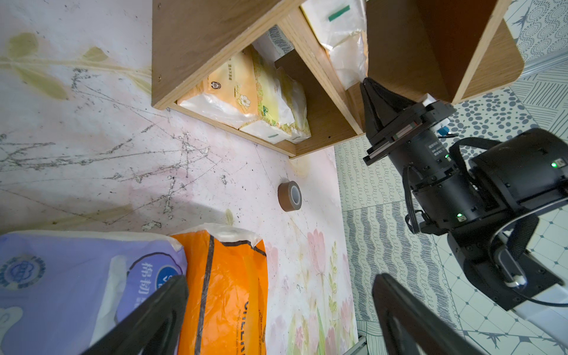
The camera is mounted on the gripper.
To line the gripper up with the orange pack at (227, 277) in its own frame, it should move 0.044 m left and 0.060 m down.
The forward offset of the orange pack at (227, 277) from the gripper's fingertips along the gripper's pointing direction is 0.049 m.
